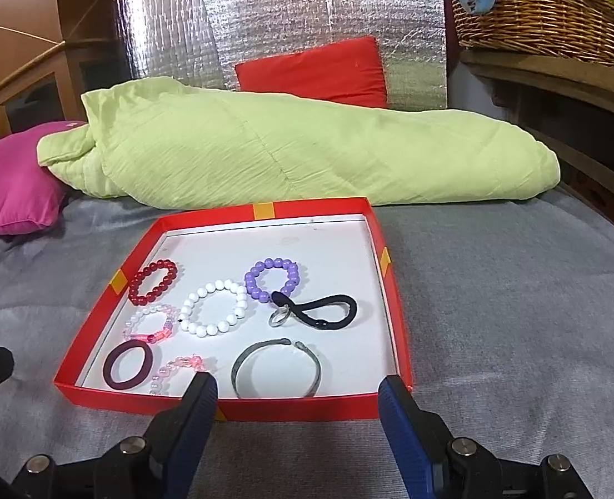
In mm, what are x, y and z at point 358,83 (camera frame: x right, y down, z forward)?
(140, -455, 848)

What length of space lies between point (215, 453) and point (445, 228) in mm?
347

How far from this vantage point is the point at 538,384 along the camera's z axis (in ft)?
0.64

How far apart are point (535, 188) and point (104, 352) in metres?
0.57

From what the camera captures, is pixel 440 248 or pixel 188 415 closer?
pixel 188 415

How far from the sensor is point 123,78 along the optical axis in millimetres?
926

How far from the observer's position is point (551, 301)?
0.27m

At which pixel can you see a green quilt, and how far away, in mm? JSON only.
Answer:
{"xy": [289, 154], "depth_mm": 445}

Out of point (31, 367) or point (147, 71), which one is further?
point (147, 71)

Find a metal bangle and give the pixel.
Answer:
(276, 368)

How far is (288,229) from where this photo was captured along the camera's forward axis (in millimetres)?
402

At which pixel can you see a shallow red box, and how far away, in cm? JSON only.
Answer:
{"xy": [392, 298], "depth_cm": 25.8}

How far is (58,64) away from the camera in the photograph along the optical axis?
2.251 feet

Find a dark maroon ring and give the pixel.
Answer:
(129, 366)

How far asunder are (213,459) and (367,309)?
6.53 inches

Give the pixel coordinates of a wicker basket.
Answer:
[538,9]

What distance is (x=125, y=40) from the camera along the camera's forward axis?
854 millimetres

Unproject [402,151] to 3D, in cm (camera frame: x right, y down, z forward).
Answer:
(12.5, -13.0, 42.7)

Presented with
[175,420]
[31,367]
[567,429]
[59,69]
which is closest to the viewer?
[175,420]

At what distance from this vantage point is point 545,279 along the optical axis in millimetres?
295

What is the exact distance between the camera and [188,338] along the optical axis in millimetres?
265

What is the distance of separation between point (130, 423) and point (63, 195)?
0.54 meters
